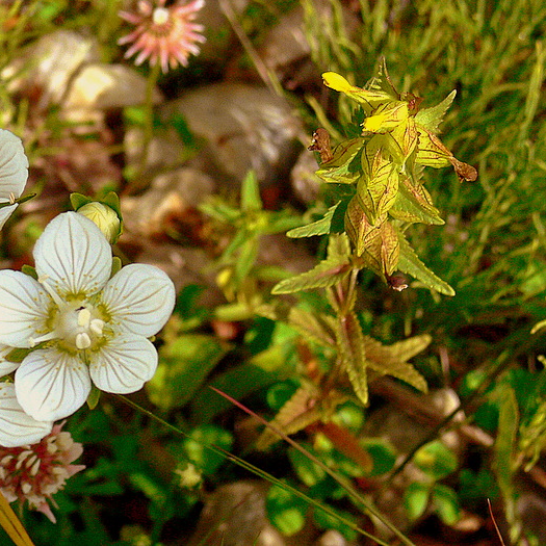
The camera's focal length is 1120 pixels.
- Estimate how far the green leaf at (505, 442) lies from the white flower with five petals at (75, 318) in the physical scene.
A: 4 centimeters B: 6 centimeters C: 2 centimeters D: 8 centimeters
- D
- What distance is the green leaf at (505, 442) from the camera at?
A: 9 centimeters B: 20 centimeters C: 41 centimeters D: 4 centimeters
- B
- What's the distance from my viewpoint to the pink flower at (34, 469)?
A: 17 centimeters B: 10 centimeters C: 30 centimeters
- A
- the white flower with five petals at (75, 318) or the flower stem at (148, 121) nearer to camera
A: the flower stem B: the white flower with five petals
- B
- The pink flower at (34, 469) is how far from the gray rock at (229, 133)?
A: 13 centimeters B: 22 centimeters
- A
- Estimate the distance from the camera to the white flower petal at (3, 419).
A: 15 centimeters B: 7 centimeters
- A
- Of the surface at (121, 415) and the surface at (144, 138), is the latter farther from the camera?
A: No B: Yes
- B
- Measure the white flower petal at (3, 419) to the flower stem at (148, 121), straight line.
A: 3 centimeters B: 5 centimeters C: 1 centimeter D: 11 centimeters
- D
